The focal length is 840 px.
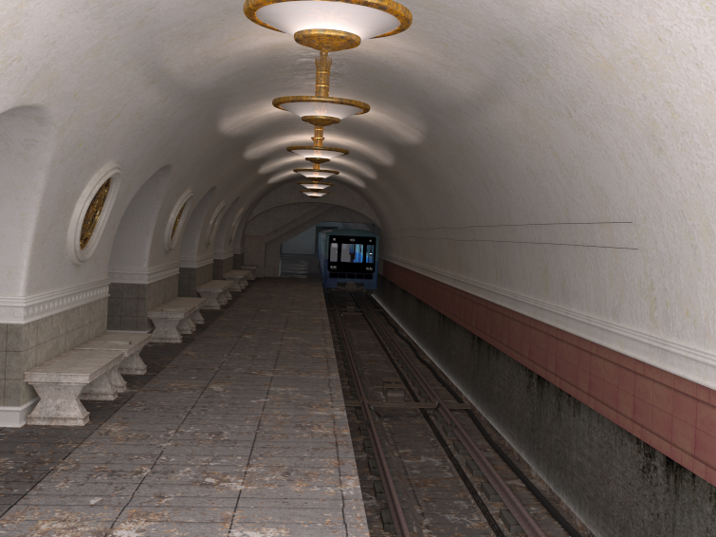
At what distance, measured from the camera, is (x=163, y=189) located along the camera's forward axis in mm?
13553

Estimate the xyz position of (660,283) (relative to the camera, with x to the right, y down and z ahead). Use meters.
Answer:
(2.48, 0.12, 6.79)

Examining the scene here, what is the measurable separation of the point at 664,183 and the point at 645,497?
2891 mm

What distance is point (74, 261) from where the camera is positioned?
31.2 ft

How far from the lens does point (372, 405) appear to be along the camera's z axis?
14.3 m

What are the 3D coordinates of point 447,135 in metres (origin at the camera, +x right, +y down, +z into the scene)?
(1.26, -1.88, 11.80)

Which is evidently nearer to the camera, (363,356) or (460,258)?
(460,258)

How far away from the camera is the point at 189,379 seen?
11.0 metres

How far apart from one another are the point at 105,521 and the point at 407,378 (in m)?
12.3

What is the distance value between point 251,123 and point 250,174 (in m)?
7.84

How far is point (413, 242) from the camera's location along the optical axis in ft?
76.5

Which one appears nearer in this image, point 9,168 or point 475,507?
point 9,168

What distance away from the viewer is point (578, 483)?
360 inches

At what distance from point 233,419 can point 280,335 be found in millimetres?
7066

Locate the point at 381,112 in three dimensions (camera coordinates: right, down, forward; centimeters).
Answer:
(37, -243, 1304)

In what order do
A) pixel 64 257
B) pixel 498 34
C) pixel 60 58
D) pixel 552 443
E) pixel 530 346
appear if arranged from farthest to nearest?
pixel 530 346 → pixel 552 443 → pixel 64 257 → pixel 498 34 → pixel 60 58

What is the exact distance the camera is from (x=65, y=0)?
5.47 m

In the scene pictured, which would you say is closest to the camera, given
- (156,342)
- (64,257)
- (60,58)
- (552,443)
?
(60,58)

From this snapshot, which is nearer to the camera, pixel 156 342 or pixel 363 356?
pixel 156 342

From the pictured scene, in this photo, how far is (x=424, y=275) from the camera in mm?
21448

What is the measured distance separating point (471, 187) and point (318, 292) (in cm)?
1463

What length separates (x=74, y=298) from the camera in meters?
9.79

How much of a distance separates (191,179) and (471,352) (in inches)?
235
